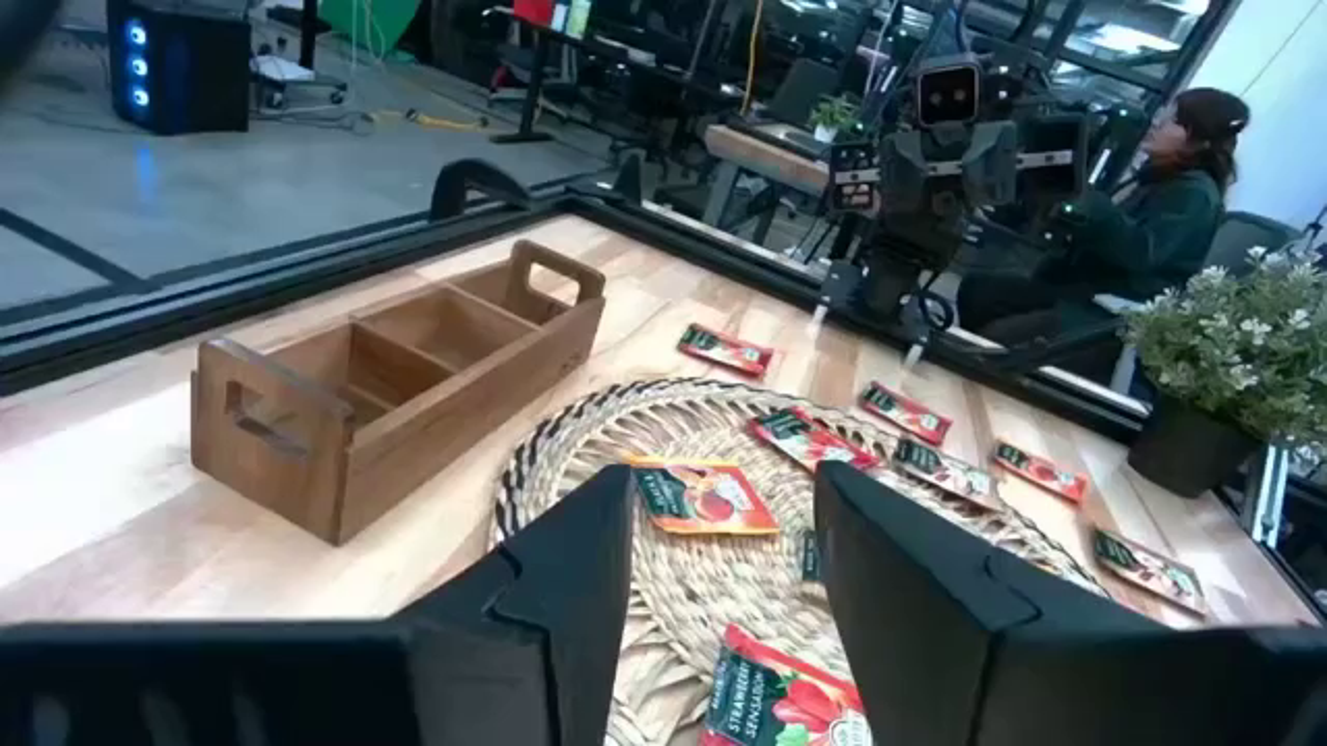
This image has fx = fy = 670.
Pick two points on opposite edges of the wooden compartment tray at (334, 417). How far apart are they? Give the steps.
Physical size ≈ 24.3 cm
Edges: (197, 467), (592, 340)
Apparent size = √((592 - 197)² + (467 - 340)²) = 415 px
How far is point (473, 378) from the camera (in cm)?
33.5
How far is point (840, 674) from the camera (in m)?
0.294
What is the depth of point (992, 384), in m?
0.715
